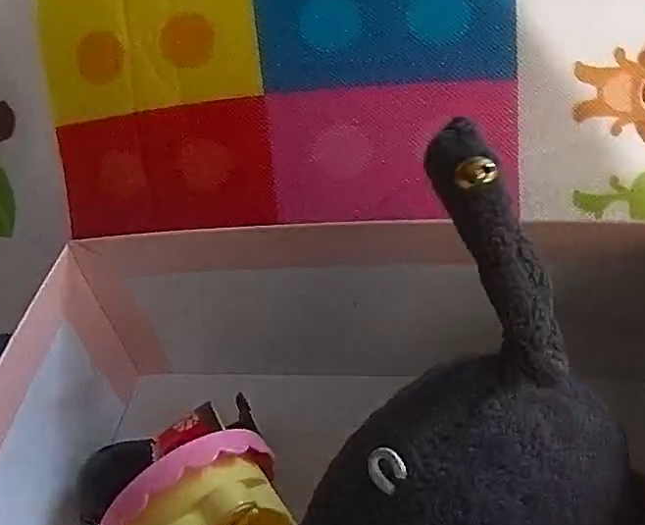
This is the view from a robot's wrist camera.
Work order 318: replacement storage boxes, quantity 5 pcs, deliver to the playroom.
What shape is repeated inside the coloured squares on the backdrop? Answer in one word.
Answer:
Circles
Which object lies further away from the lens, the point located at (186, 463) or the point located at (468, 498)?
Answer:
point located at (186, 463)
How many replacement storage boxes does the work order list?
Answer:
5 pcs
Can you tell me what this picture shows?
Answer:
A dark fuzzy object with an upright stalk and a yellow item with a pink scalloped rim sit in a pink-edged box, in front of a colourful sheet with blocks and cartoon animals.
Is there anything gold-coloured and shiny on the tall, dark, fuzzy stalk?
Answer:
Yes, a small shiny gold-coloured piece is attached near its top.
